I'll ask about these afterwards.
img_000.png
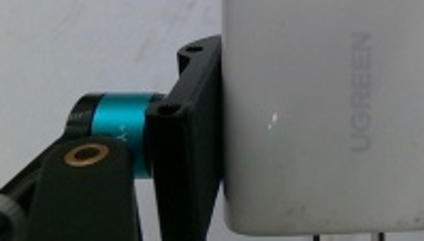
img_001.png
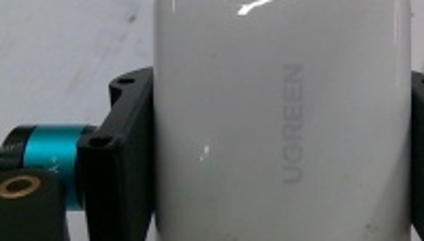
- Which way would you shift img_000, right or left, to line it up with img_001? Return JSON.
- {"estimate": "left"}
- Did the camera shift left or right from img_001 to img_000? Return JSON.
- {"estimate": "left"}
